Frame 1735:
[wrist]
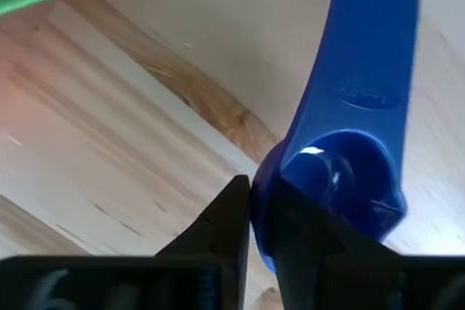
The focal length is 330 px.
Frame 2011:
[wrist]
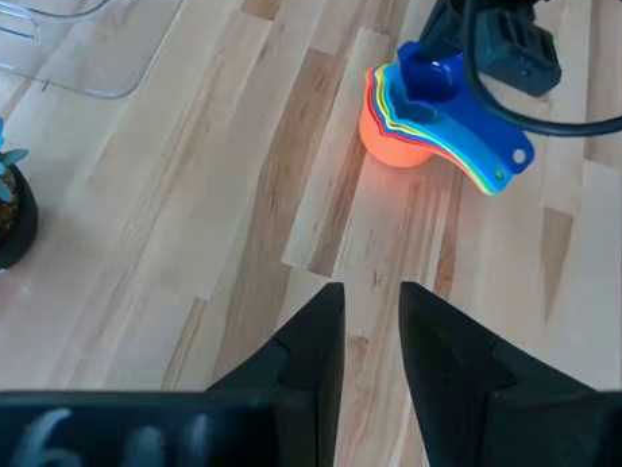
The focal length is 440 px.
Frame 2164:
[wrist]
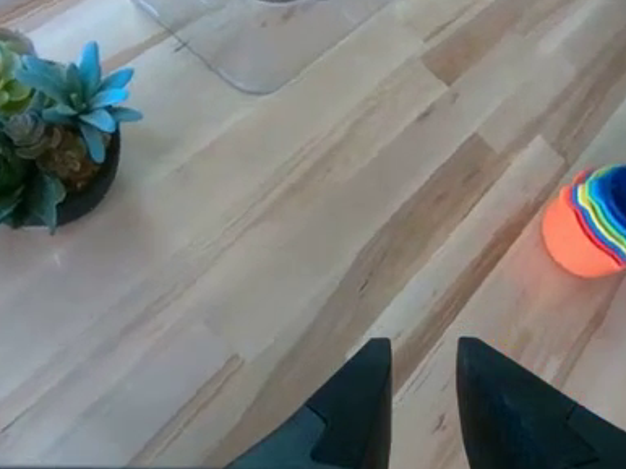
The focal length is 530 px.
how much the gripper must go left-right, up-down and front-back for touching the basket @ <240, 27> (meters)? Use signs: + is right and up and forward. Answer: [-0.128, +0.099, +0.378]
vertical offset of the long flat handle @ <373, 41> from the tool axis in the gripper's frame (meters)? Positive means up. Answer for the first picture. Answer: +0.047
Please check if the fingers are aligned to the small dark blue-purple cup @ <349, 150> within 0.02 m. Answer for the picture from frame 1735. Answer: no
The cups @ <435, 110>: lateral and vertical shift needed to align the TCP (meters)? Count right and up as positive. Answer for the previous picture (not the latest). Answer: [+0.069, +0.025]
